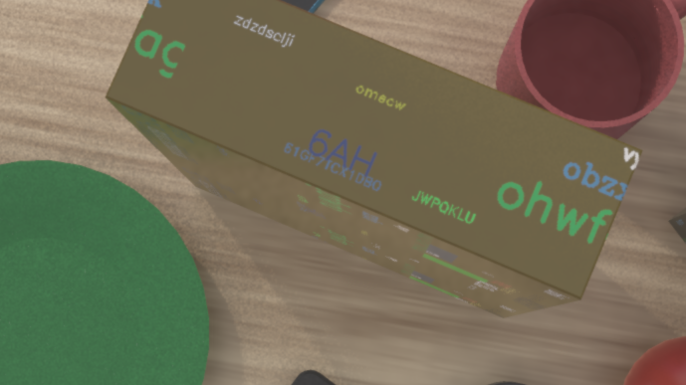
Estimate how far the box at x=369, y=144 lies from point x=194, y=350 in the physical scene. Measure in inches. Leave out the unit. 11.6
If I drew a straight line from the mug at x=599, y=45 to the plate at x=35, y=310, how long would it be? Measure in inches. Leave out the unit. 13.5
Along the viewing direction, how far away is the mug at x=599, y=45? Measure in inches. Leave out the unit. 32.3
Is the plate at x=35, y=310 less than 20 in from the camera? No.
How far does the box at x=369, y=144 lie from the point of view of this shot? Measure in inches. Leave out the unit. 20.7
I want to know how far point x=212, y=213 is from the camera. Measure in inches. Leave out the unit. 32.2
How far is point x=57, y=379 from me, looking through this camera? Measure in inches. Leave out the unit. 31.7
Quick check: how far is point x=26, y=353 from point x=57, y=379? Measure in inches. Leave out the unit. 0.9
